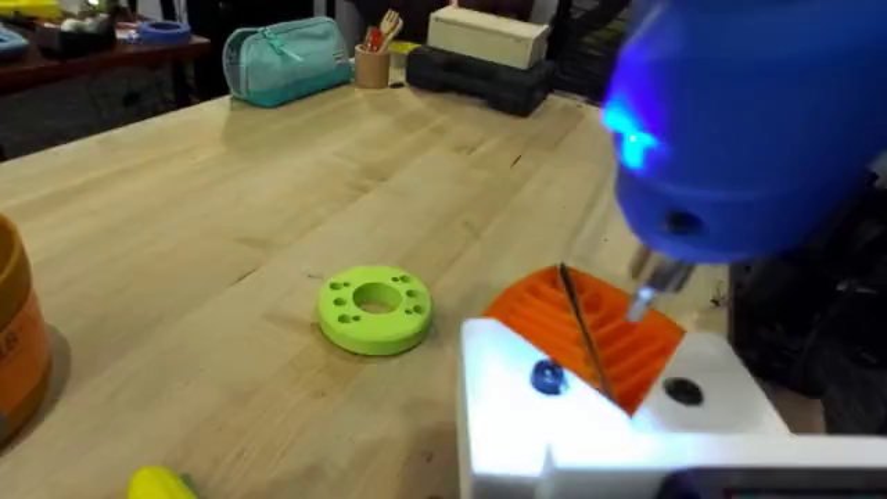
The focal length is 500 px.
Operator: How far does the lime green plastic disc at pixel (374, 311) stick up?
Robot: It's 22mm tall.
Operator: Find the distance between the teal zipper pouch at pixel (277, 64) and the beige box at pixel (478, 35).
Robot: That's roughly 349mm.
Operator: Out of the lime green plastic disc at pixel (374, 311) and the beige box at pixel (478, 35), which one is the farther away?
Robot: The beige box is deeper.
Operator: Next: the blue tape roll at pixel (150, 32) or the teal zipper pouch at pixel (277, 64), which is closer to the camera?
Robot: That's the teal zipper pouch.
